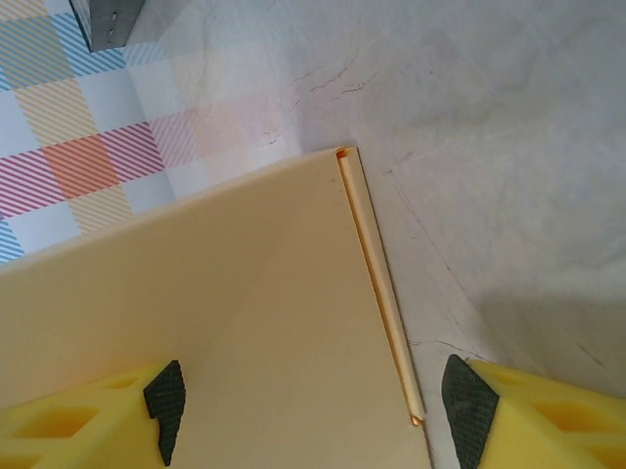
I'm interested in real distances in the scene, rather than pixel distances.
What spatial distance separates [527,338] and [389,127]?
0.193 ft

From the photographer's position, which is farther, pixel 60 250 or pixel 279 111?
pixel 279 111

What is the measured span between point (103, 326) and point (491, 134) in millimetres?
96

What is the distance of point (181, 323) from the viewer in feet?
0.330

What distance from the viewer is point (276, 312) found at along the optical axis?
112mm

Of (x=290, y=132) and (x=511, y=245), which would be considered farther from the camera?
(x=290, y=132)

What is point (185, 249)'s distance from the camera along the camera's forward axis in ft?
0.325

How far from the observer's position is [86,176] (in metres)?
0.628

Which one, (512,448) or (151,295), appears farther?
(151,295)

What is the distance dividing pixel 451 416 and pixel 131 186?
26.64 inches

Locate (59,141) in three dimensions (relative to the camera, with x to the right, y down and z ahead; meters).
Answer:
(-0.393, -0.150, 0.601)

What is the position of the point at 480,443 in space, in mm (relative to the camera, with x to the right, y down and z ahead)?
(34, 41, 75)

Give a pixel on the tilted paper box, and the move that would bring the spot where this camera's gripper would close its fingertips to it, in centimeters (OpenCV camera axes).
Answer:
[225, 322], offset (-2.4, -1.1, 1.3)

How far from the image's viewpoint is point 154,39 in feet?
1.049

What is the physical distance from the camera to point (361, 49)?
96 mm

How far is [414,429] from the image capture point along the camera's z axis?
141 mm

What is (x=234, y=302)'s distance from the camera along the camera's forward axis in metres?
0.107

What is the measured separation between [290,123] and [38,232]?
63.7 cm
